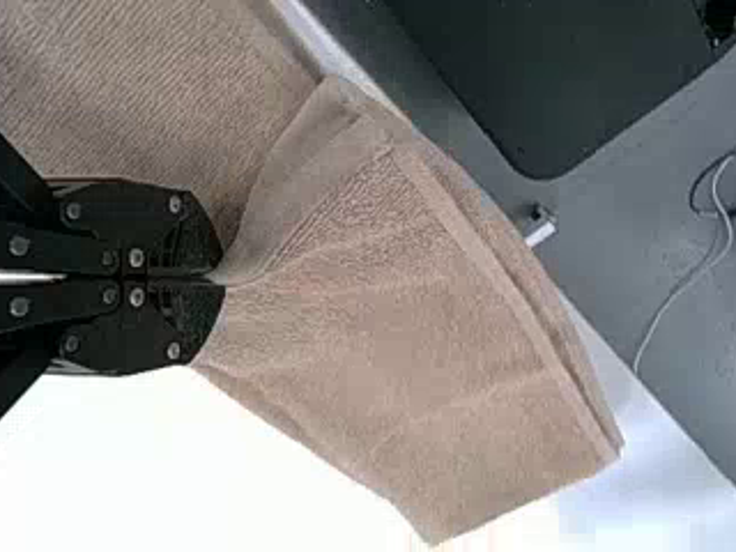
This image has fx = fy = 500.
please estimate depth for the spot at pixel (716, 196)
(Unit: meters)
1.177 meters
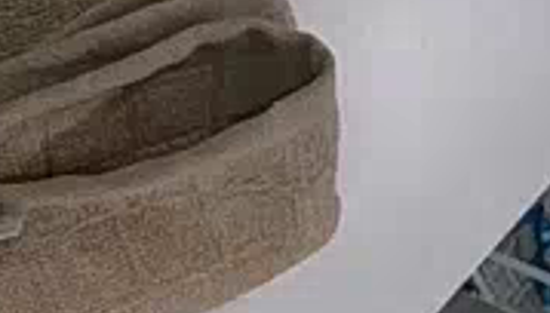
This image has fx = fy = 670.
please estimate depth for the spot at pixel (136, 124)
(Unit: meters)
0.223 meters
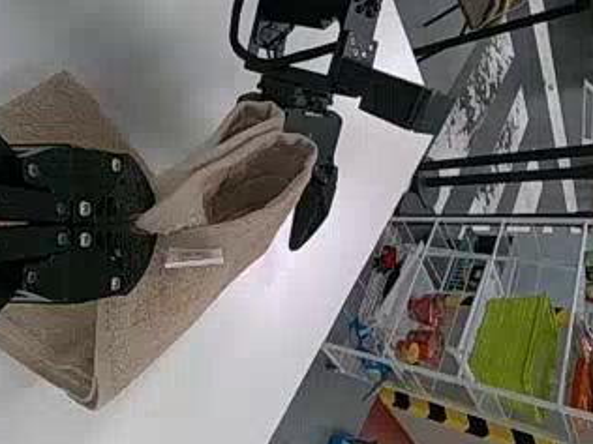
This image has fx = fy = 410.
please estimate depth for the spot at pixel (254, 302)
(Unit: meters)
0.462 meters
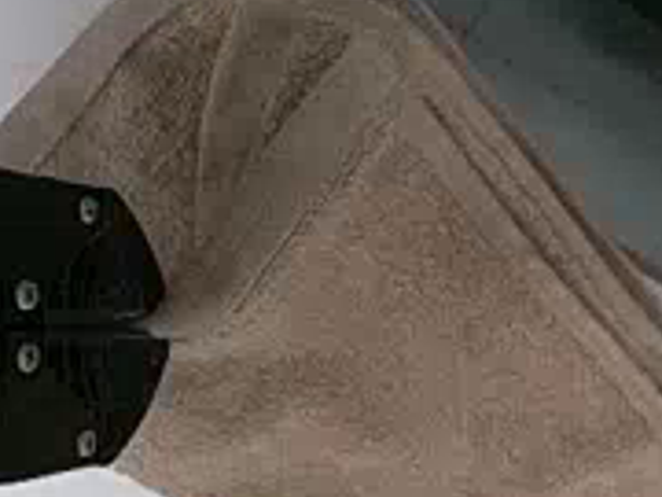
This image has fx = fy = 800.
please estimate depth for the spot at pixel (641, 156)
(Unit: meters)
1.051 meters
